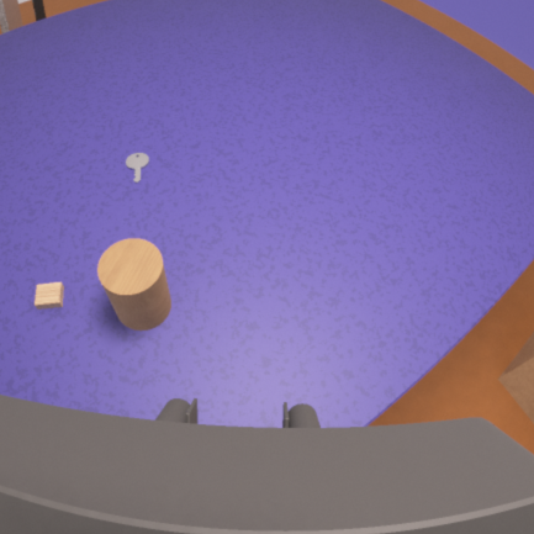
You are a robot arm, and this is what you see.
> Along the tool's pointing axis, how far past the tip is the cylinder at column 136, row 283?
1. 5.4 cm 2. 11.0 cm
2. 11.0 cm
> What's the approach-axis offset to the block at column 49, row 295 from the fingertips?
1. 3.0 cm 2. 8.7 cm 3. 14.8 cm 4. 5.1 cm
3. 14.8 cm
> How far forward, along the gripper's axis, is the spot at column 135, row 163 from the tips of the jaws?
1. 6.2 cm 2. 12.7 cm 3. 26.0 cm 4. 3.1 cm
3. 26.0 cm
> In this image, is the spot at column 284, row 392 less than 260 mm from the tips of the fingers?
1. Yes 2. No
1. Yes
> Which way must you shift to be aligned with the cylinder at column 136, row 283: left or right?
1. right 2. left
2. left
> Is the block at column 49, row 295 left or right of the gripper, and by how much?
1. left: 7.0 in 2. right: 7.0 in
1. left: 7.0 in
